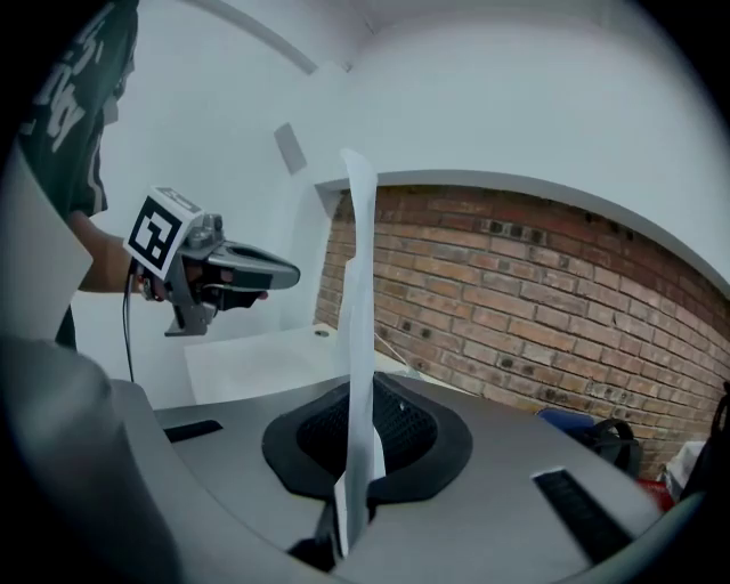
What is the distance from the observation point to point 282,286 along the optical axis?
19.0cm

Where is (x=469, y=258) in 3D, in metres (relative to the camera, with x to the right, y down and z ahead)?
(0.324, -0.108, 0.516)

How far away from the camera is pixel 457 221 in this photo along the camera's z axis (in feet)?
1.746

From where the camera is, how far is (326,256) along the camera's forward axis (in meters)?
0.862

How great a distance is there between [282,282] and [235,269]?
5.3cm

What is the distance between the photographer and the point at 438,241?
1.873ft

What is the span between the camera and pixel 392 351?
65.8 centimetres

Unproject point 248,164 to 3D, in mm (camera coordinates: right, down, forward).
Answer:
(-537, -556, 561)

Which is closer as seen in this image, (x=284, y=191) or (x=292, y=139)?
(x=292, y=139)

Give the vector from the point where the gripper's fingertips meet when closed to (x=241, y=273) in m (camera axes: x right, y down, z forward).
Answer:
(-0.126, -0.072, 0.046)

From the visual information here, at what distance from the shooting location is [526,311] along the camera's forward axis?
16.41 inches

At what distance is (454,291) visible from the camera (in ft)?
1.776

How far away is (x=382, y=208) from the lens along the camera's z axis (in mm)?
692

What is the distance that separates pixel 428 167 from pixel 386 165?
0.152m

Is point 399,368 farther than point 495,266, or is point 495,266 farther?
point 399,368

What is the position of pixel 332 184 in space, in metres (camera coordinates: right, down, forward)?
(-0.168, -0.476, 0.684)

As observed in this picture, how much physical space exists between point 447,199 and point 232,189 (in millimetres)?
867

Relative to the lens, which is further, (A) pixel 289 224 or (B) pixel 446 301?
(A) pixel 289 224

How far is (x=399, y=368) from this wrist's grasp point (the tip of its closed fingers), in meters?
0.564

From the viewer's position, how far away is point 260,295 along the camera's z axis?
0.698 feet

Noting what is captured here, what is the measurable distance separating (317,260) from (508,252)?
0.805 m

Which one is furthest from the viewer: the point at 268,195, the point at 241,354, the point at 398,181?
the point at 268,195

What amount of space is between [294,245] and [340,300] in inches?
13.05

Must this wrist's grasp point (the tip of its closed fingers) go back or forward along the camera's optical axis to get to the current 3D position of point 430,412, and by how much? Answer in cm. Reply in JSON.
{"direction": "back", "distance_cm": 4.2}

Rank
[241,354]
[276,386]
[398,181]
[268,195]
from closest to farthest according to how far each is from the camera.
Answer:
1. [276,386]
2. [241,354]
3. [398,181]
4. [268,195]

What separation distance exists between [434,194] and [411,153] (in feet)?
0.570

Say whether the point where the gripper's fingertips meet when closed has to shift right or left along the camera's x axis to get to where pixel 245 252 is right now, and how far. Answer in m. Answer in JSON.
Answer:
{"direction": "left", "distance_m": 0.154}
